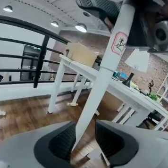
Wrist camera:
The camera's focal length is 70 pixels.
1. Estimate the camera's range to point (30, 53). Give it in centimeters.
482.8
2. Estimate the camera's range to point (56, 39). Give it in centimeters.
89.4
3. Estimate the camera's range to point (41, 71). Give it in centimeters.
100.1
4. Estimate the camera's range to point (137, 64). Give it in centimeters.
56.2
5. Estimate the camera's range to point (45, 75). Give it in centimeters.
603.3
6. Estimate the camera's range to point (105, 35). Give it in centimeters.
328.0
